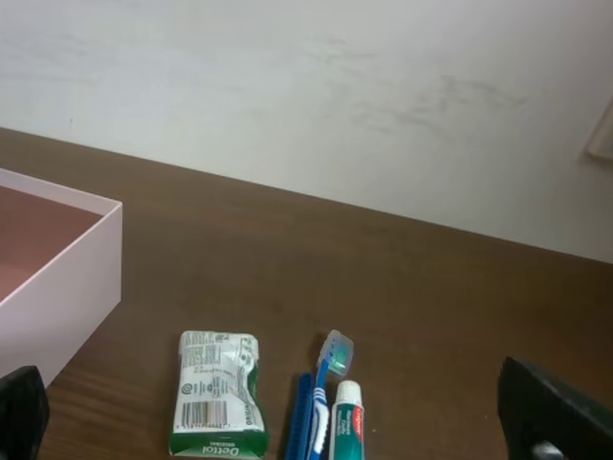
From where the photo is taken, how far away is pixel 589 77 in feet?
1.83

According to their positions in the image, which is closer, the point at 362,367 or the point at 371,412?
the point at 371,412

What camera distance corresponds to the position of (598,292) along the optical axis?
584 mm

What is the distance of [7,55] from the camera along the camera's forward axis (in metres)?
0.55

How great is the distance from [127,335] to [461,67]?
488 mm

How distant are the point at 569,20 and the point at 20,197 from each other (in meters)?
0.60

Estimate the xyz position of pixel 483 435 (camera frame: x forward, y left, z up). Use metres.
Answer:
(0.329, -0.126, -0.148)

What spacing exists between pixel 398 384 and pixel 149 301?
8.39 inches

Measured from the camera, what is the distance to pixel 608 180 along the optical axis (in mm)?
618

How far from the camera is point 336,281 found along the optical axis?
0.46 m

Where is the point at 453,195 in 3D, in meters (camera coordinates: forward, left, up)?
(0.633, -0.202, 0.048)

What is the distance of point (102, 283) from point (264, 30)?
38.0 centimetres

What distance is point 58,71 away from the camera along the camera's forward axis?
56.4 centimetres

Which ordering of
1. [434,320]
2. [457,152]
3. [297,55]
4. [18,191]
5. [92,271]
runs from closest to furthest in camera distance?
[92,271] → [18,191] → [434,320] → [297,55] → [457,152]

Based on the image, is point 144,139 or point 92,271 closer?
point 92,271

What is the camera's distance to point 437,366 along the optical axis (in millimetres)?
383

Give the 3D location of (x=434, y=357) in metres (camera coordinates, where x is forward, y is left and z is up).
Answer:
(0.393, -0.110, -0.110)

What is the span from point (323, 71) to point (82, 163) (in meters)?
0.34

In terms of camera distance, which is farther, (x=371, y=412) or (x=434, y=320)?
(x=434, y=320)

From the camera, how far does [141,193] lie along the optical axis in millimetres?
524

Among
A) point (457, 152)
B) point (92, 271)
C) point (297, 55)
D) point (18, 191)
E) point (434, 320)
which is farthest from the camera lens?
point (457, 152)

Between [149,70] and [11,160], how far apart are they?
8.43 inches

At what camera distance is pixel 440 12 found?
0.53 meters
